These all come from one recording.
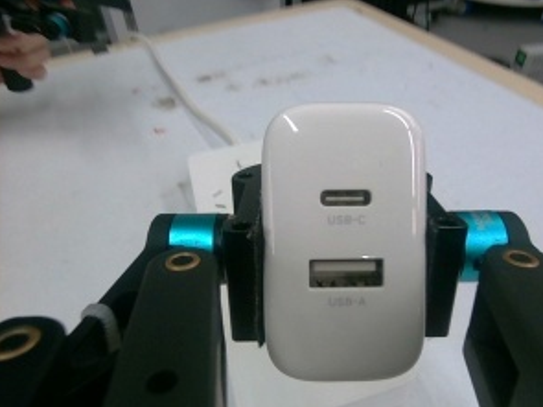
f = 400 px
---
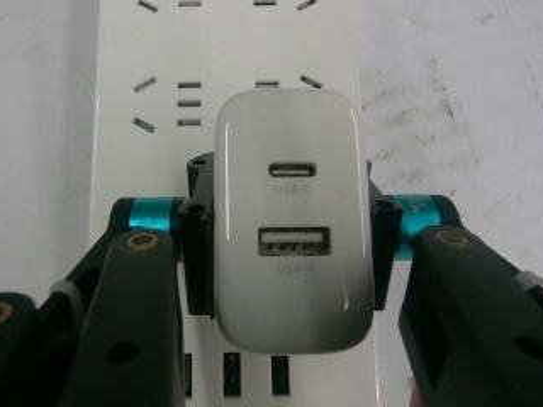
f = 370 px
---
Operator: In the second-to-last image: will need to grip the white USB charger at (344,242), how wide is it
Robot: 1.4in
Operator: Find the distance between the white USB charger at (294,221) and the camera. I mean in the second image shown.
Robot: 3.3in
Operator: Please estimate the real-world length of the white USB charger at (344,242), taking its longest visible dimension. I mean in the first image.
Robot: 2.4in
